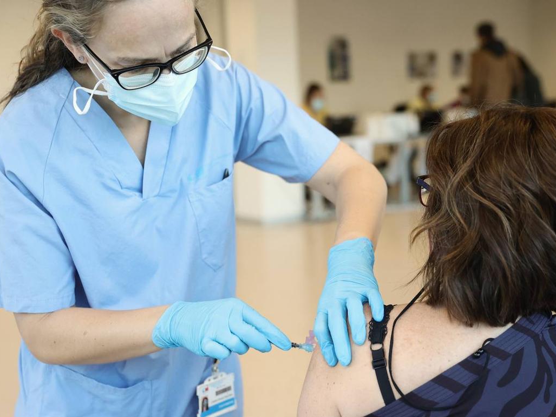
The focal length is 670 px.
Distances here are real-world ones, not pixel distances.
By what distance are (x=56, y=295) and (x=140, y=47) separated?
1.36 ft

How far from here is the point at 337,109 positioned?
9.80 metres

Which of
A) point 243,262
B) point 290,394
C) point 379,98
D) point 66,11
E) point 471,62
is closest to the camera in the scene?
point 66,11

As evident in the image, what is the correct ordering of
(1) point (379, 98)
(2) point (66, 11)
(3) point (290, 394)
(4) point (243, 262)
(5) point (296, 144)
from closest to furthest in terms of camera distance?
(2) point (66, 11) < (5) point (296, 144) < (3) point (290, 394) < (4) point (243, 262) < (1) point (379, 98)

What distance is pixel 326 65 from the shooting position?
9.60 m

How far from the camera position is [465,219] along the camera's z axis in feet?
3.06

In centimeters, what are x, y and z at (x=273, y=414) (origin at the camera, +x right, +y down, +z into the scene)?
(-2, 78, 256)

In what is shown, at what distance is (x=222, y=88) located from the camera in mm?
1338

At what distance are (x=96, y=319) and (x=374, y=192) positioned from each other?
0.60 metres

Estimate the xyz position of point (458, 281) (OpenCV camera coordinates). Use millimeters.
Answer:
(255, 103, 937)

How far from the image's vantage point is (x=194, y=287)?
1256mm

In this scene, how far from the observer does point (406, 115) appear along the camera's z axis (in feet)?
23.0

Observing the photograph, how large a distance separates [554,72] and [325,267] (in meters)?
8.46

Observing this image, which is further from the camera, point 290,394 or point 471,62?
point 471,62

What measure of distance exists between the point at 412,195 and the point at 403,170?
2.22 ft

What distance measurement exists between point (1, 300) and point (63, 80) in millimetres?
389

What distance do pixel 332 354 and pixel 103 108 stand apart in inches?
23.7

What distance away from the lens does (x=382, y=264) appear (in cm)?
296

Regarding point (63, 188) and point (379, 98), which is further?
point (379, 98)

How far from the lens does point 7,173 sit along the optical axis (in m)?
1.08

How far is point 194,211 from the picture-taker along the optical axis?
123 centimetres

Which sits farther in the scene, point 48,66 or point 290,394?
point 290,394

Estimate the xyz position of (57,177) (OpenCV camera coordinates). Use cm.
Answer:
(-36, -5, 112)
